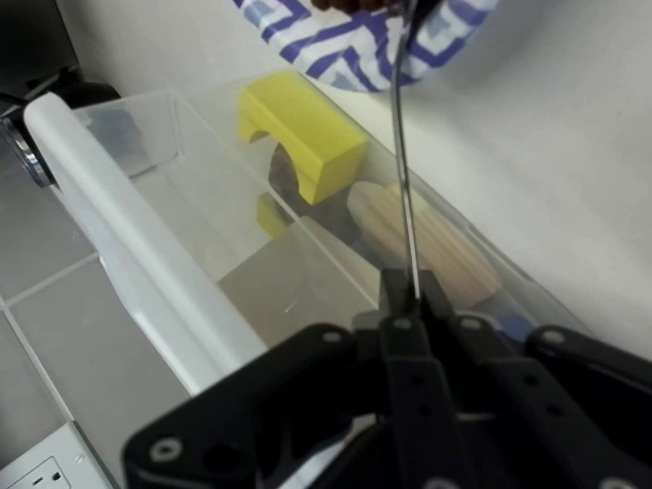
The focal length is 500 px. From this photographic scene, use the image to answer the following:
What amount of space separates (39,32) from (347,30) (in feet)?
1.72

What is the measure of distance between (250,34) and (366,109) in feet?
0.30

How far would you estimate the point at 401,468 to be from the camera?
0.07m

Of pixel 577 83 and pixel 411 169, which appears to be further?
pixel 411 169

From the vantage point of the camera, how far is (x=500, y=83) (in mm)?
170

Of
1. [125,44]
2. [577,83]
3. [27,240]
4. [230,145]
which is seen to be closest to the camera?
[577,83]

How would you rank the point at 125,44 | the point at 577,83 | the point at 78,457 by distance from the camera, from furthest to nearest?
the point at 125,44 → the point at 78,457 → the point at 577,83

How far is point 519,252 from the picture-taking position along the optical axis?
0.20 metres

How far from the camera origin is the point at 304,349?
0.11 meters

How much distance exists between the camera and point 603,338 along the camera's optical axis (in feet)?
0.64

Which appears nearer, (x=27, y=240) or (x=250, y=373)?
(x=250, y=373)

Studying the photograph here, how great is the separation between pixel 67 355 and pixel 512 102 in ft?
1.45

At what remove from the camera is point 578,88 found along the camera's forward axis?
15.0cm

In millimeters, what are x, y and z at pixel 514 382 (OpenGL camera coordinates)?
(36, -27, -97)

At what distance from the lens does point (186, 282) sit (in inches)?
5.42

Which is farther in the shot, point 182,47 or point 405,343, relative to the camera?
point 182,47

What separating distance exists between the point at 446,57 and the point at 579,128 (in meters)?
0.05

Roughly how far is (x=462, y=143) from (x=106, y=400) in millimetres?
386

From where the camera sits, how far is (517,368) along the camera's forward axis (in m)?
0.10

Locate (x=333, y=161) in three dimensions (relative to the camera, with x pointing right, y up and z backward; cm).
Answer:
(0.3, 3.6, -21.7)

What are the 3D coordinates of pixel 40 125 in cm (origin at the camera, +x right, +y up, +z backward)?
(-9.4, 3.9, -16.2)

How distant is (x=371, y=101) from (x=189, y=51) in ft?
0.60

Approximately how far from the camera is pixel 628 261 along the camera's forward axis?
0.17m
